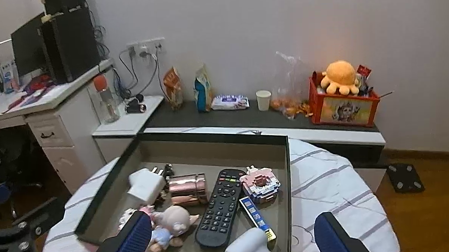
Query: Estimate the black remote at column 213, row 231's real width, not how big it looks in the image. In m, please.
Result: Approx. 0.040 meters.
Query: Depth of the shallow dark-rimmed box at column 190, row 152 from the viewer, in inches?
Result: Approx. 16.7 inches.
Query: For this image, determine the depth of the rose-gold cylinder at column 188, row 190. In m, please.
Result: Approx. 0.325 meters.
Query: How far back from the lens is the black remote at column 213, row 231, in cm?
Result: Approx. 29.2 centimeters.
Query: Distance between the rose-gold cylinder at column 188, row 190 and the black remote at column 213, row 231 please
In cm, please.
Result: Approx. 7.0 centimeters.
